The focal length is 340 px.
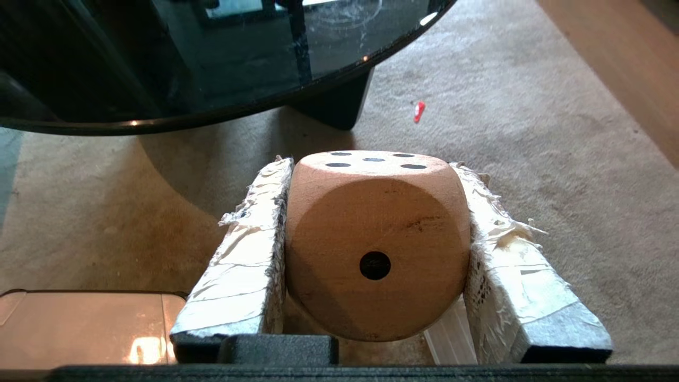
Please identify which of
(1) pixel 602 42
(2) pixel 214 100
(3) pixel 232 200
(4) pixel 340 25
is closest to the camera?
(2) pixel 214 100

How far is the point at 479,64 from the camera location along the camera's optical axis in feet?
3.230

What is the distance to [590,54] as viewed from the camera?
3.290ft

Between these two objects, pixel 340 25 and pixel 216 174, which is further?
pixel 216 174

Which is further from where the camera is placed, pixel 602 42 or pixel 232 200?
pixel 602 42

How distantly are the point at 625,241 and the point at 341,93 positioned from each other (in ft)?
2.312

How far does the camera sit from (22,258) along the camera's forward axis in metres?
0.748

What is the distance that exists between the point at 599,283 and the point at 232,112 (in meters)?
0.785

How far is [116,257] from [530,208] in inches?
36.79

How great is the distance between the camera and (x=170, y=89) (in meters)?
0.366

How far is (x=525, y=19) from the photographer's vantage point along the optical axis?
107.3 cm

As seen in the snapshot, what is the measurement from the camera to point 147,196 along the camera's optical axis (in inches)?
31.95

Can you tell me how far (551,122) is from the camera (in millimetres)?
888

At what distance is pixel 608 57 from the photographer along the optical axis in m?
0.999

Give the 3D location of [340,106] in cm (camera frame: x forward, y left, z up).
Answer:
(80.0, -0.2, 20.3)

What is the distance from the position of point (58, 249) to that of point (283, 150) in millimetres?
547

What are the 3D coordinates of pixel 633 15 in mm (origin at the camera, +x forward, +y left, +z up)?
(1081, -941, 572)
